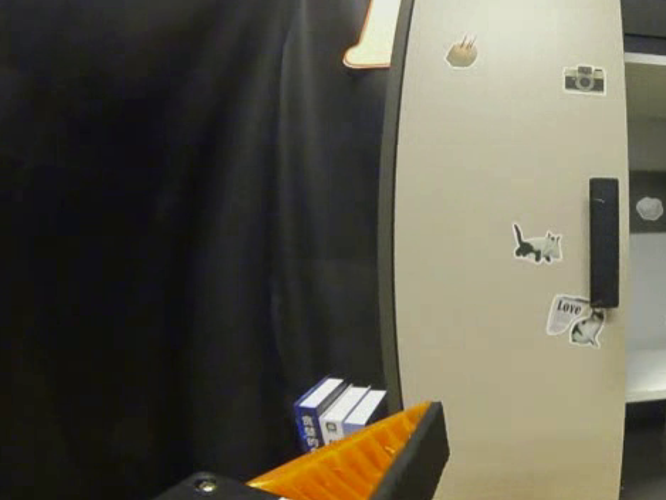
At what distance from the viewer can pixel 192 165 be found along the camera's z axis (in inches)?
31.57

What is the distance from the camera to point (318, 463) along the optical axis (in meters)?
0.119

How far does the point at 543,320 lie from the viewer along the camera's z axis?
435mm

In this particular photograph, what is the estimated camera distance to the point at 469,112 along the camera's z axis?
451 mm

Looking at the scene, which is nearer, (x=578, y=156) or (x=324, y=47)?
(x=578, y=156)

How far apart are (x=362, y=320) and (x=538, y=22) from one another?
767mm

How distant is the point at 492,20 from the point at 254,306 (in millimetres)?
766

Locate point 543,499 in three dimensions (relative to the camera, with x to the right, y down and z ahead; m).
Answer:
(0.214, 0.367, 0.455)

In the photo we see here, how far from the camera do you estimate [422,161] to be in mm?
470

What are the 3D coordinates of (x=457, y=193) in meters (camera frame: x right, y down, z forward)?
(0.130, -0.067, 0.458)

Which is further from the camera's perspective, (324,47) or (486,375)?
(324,47)

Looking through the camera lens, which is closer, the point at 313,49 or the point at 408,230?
the point at 408,230

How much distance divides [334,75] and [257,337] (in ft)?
2.173

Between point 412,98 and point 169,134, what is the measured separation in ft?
1.481

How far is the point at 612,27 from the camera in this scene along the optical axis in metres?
0.390

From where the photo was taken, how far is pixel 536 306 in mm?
437

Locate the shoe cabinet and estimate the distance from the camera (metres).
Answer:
(557, 202), 0.422 metres

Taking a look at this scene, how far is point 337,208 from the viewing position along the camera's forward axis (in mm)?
999

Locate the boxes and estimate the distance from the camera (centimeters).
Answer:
(340,408), 66.7 centimeters
